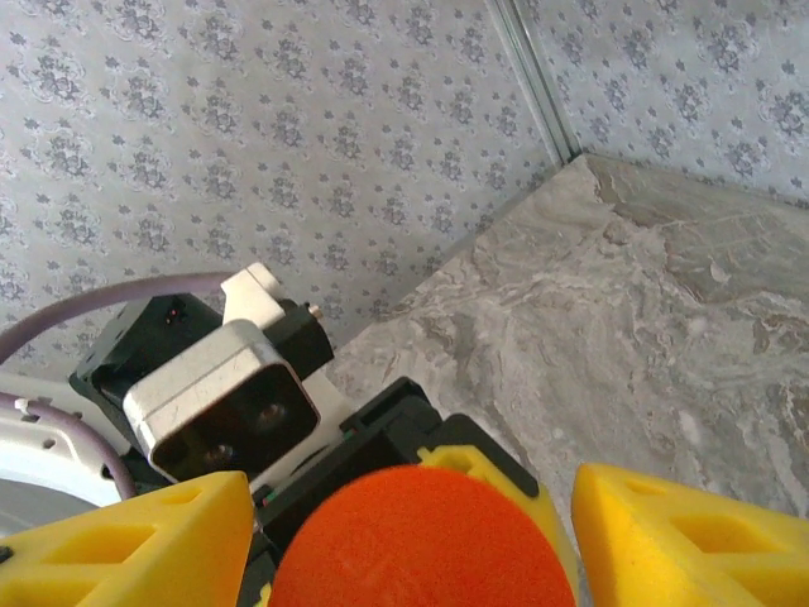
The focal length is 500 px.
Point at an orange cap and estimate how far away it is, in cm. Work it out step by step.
Location: (424, 538)
Endpoints: (296, 536), (544, 536)
Apparent size = 544 − 296 = 248 px
Actual size ≈ 4.1 cm
Depth = focal length × actual size ÷ apparent size = 500 × 4.1 ÷ 248 = 8.3 cm
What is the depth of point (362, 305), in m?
0.829
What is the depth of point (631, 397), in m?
0.466
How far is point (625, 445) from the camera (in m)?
0.438
